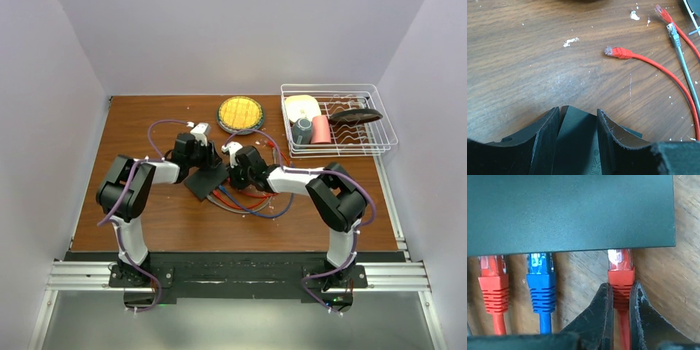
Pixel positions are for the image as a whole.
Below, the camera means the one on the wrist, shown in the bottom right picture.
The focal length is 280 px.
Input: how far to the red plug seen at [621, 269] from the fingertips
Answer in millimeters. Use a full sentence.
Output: Right now, the red plug seen at [621, 269] is 17 mm from the gripper tips.
